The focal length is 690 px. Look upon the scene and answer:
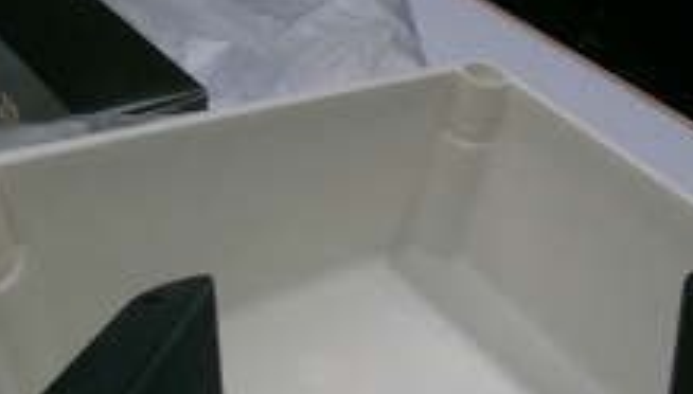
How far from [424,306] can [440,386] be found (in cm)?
3.8

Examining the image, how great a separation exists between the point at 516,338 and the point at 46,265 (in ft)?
0.550

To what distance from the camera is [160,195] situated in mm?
202

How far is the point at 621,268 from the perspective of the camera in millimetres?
230

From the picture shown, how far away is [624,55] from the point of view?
6.954ft

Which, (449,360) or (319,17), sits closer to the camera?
(449,360)

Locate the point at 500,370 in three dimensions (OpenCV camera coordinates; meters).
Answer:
(0.057, 0.064, 0.249)

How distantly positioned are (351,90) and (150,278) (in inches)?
3.40

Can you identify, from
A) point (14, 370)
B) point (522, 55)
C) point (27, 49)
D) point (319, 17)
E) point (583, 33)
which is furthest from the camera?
point (583, 33)

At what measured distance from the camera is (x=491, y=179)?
0.879 feet

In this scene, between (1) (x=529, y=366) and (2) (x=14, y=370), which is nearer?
(2) (x=14, y=370)

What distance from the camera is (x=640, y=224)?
22.1 cm

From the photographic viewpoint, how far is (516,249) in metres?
0.265

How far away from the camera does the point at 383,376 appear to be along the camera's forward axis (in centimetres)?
23.7

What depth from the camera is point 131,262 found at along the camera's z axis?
20.7 cm

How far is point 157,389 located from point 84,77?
0.200 m

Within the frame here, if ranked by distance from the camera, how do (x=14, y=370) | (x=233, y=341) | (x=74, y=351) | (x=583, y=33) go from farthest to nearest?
(x=583, y=33), (x=233, y=341), (x=74, y=351), (x=14, y=370)

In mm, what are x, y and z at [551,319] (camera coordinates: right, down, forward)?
(79, 47, 257)

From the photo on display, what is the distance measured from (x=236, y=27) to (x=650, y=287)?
0.788 feet

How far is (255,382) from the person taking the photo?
227 mm

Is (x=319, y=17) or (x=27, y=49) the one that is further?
(x=319, y=17)

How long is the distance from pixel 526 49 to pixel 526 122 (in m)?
0.262

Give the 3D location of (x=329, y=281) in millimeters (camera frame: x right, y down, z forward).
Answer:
(-7, 33, 270)
